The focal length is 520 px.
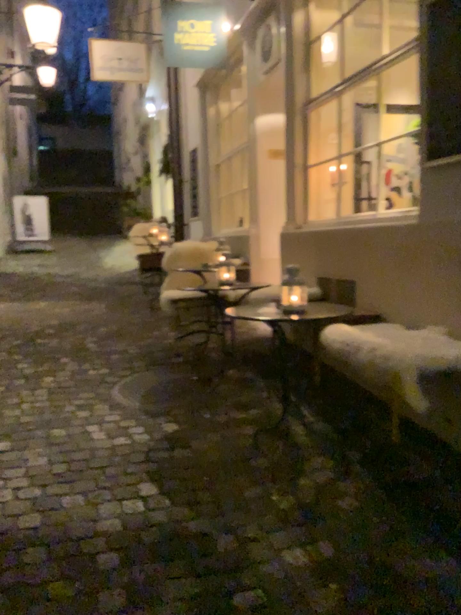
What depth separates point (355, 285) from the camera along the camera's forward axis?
3285 mm

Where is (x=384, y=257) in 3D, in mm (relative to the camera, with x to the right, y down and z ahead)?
(880, -248, 2934)

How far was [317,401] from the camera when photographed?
10.3 ft

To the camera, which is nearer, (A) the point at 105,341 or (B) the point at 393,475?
(B) the point at 393,475

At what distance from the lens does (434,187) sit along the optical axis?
2.47 metres

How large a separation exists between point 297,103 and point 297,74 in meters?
0.23

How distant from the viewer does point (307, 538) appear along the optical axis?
1.95 metres

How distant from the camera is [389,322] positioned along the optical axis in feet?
9.51

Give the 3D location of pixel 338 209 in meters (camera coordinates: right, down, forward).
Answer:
(0.82, -0.69, 3.90)

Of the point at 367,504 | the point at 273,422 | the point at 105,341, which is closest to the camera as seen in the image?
the point at 367,504

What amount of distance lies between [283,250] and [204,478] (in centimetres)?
232

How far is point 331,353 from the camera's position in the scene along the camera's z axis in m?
2.68

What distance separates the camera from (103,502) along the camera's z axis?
2.14 meters

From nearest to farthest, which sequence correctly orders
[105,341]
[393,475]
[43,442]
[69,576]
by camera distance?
[69,576], [393,475], [43,442], [105,341]

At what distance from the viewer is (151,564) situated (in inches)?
71.0

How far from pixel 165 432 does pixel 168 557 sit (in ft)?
3.32

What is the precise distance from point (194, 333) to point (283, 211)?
1.33 metres

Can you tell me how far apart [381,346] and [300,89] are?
2.63 m

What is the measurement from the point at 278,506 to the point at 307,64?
11.3 ft

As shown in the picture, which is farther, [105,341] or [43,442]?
[105,341]

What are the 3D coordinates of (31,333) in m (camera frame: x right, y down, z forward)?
(-1.74, 0.29, 4.53)

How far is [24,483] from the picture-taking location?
227 cm

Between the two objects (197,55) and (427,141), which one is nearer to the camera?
(427,141)
